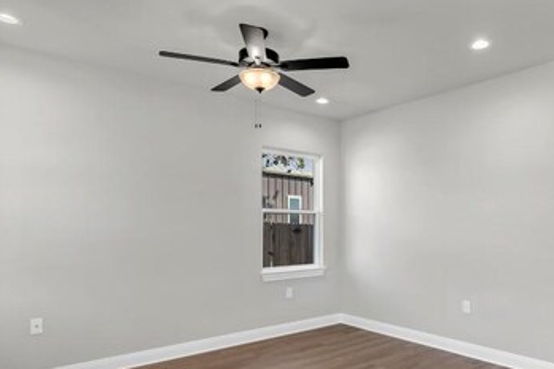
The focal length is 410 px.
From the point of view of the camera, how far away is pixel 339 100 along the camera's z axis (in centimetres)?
497

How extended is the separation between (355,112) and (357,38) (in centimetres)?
216

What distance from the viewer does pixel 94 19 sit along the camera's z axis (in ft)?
11.3

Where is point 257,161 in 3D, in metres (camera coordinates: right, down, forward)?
(-0.17, -0.25, 5.10)

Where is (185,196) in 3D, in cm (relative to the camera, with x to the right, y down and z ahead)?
(-90, 16, 465)

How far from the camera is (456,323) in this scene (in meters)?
4.00

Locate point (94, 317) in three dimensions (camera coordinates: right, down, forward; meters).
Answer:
(-1.60, 1.25, 4.11)

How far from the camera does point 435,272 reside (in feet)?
14.1

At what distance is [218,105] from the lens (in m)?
4.92

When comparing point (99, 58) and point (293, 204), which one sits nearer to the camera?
point (99, 58)

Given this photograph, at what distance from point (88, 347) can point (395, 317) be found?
126 inches

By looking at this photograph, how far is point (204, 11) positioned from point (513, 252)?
3.27m

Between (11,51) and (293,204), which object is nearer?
(11,51)

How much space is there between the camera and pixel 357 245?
215 inches

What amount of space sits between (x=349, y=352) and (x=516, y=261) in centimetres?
198

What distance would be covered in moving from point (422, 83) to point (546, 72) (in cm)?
120

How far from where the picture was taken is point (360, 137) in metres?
5.54

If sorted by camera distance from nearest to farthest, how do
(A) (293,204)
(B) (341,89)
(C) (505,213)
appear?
(C) (505,213)
(B) (341,89)
(A) (293,204)

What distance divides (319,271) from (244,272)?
1.10 metres

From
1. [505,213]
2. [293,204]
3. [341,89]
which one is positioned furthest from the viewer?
[293,204]

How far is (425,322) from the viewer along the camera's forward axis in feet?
14.3

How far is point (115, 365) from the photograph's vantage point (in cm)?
413

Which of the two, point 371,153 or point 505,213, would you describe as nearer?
point 505,213
